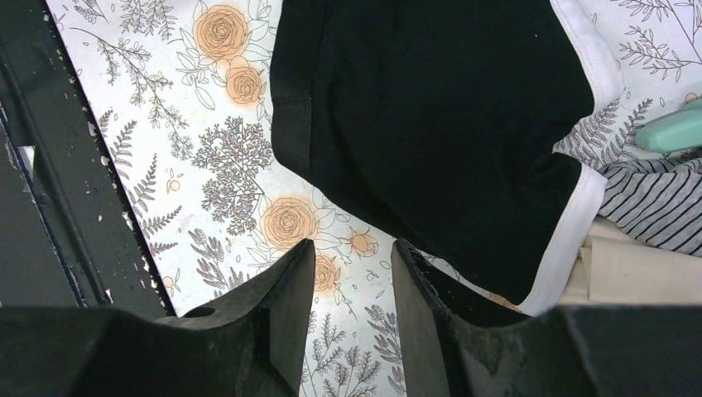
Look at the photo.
[request] For the fingertips, which is closer: the grey striped cloth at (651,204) or the black garment at (432,93)?
[reply] the black garment
